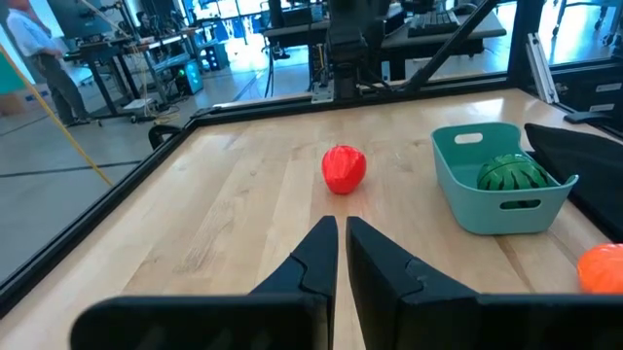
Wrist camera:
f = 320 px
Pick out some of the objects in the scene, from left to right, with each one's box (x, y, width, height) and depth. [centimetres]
1. cardboard box: [0, 84, 54, 32], 539.2 cm
2. black desk: [63, 39, 77, 81], 386.4 cm
3. black desk: [264, 13, 242, 68], 105.6 cm
4. orange plastic object: [321, 145, 45, 49], 40.1 cm
5. teal plastic basket: [431, 122, 147, 113], 41.5 cm
6. green watermelon toy: [477, 154, 74, 55], 30.3 cm
7. black cloth: [525, 123, 98, 120], 36.1 cm

